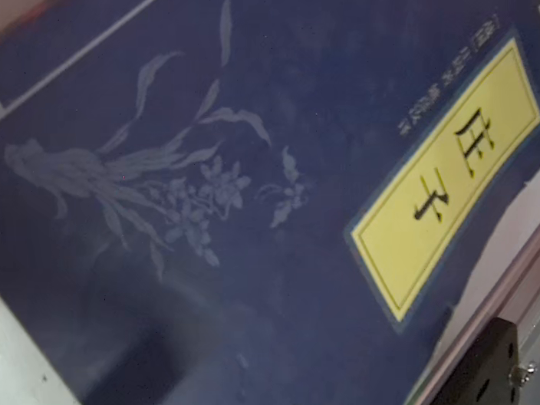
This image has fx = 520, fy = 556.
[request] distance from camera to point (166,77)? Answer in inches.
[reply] Roughly 4.0 inches.
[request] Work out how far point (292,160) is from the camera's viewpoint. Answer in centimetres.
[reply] I'd say 12.9 centimetres.
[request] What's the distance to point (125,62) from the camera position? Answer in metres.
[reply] It's 0.094 metres away.
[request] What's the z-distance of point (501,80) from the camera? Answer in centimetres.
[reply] Its depth is about 18.6 centimetres.
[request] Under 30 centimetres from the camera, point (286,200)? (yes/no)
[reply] yes
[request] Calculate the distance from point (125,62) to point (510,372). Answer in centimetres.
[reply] Somewhere around 33.9 centimetres.
